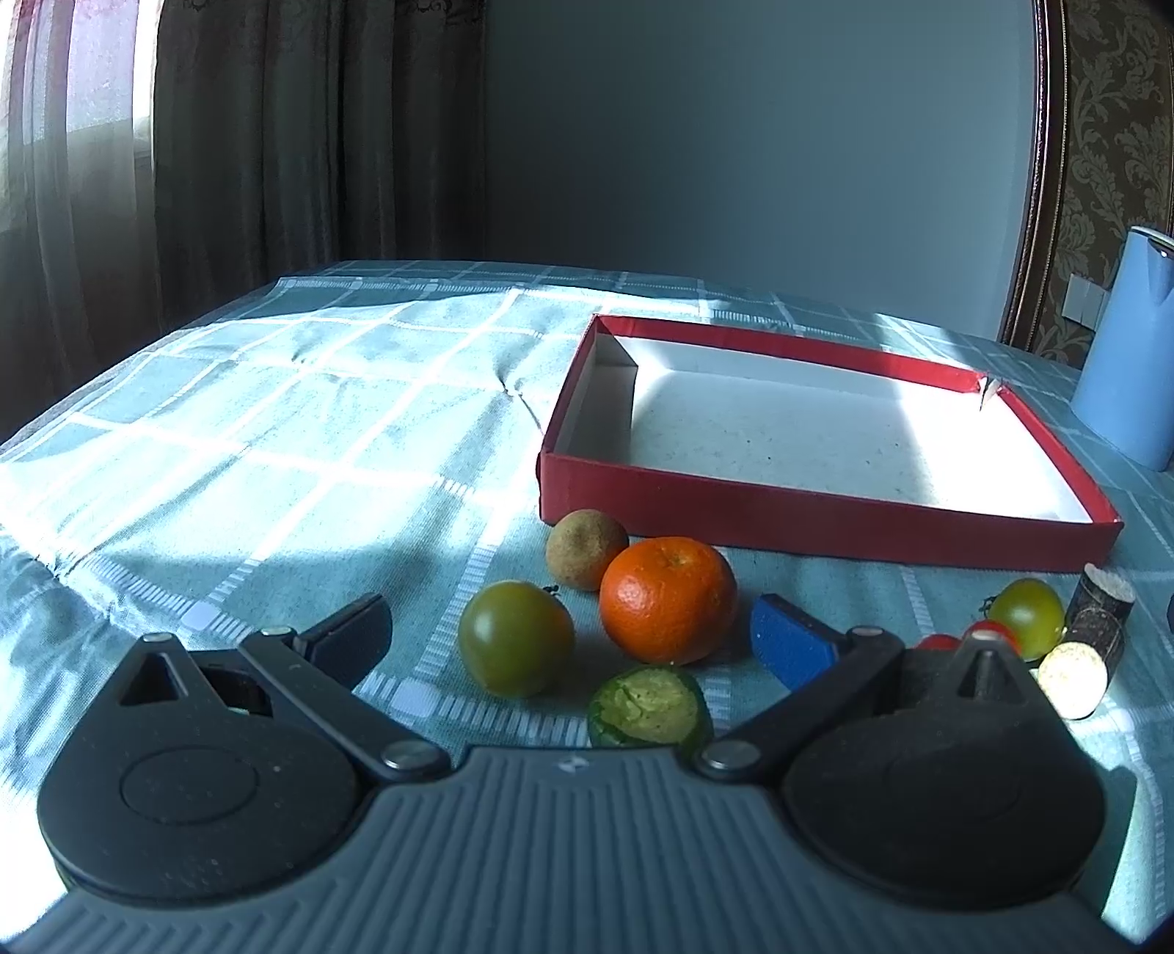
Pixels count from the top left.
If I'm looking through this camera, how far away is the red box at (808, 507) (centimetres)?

Somewhere near 19.6 cm.

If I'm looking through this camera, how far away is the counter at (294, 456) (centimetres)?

Somewhere near 25.6 cm.

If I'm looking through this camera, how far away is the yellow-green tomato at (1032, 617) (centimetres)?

Somewhere near 14.7 cm.

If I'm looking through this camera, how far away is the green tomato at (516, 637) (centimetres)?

Somewhere near 14.3 cm.

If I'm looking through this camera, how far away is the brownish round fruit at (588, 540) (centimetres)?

Somewhere near 18.4 cm.

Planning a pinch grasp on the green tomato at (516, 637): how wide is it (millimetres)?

I'd estimate 34 mm.

